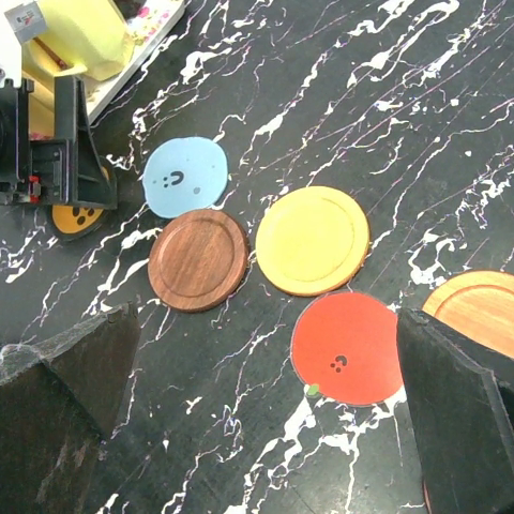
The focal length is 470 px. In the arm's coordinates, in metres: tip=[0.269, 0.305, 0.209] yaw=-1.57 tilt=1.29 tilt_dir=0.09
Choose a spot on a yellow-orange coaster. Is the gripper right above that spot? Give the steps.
Yellow-orange coaster: at (314, 229)
Spot straight below the gripper: (361, 390)
Gap right in the image ≈ -0.026 m
Gap up in the image ≈ 0.121 m
Image right, in the arm's axes = (cos(yaw), sin(yaw)) = (cos(-1.57), sin(-1.57)) = (0.001, -1.000)
Image up, in the arm's axes = (-sin(yaw), cos(yaw)) = (1.000, 0.001)
Move = gap right × image right + gap up × image up = -0.026 × (0.001, -1.000) + 0.121 × (1.000, 0.001) = (0.121, 0.026) m
Target = tip + move = (0.269, 0.305) + (0.121, 0.026) = (0.390, 0.331) m
Length of the move = √(0.121² + 0.026²) = 0.124 m
Lined up (within 0.02 m)? 0.124 ≥ 0.02, so no
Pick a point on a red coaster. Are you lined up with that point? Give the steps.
Red coaster: at (345, 332)
Spot straight below the gripper: (361, 390)
Gap right in the image ≈ -0.008 m
Gap up in the image ≈ 0.040 m
Image right, in the arm's axes = (cos(yaw), sin(yaw)) = (cos(-1.57), sin(-1.57)) = (0.001, -1.000)
Image up, in the arm's axes = (-sin(yaw), cos(yaw)) = (1.000, 0.001)
Move = gap right × image right + gap up × image up = -0.008 × (0.001, -1.000) + 0.040 × (1.000, 0.001) = (0.040, 0.008) m
Target = tip + move = (0.269, 0.305) + (0.040, 0.008) = (0.309, 0.313) m
Length of the move = √(0.040² + 0.008²) = 0.041 m
Lined up (within 0.02 m)? 0.041 ≥ 0.02, so no
